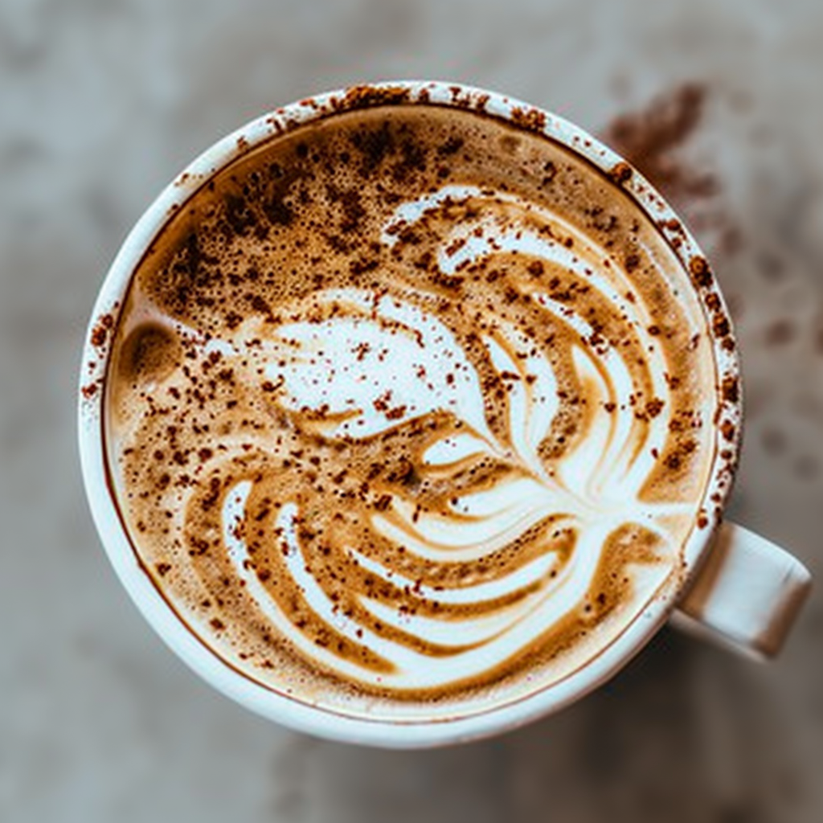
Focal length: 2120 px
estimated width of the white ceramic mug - 8.9 centimeters
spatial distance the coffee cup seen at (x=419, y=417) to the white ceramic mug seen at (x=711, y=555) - 4.5 centimeters
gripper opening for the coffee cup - 9.3 centimeters
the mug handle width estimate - 1.6 centimeters
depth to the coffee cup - 29.8 centimeters
